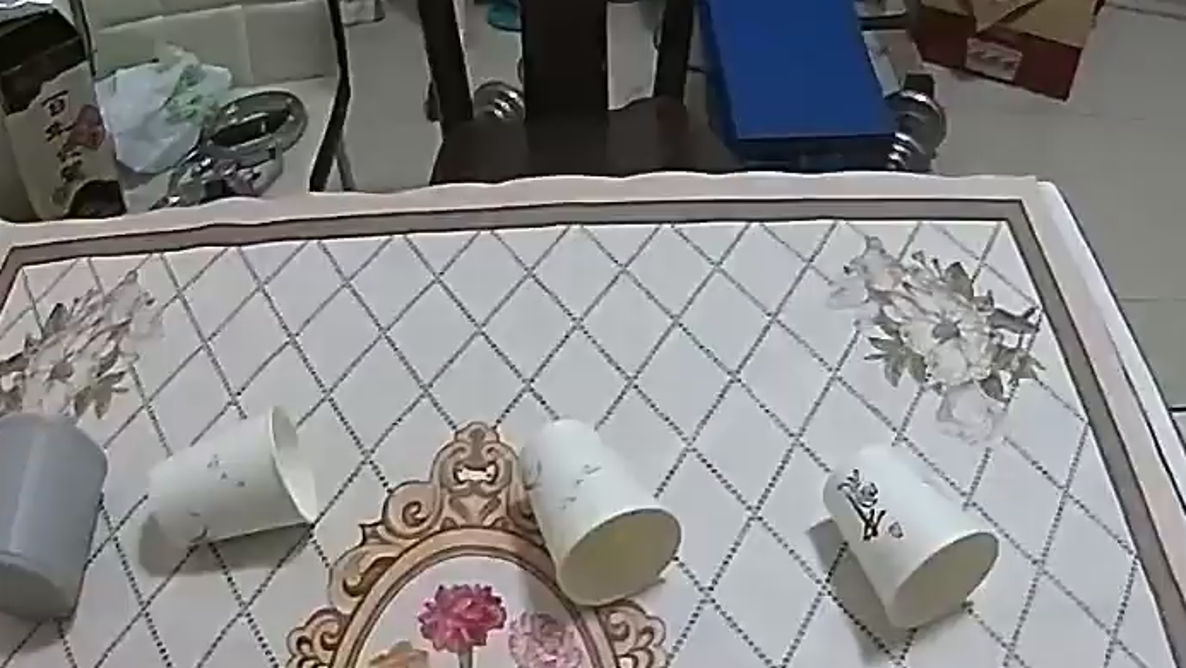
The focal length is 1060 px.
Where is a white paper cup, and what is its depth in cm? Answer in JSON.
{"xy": [606, 530], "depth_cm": 53.6}
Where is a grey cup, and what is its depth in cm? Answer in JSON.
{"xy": [45, 475], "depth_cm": 51.9}
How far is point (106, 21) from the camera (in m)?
1.278
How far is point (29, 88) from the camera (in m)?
0.990
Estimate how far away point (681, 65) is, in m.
1.414
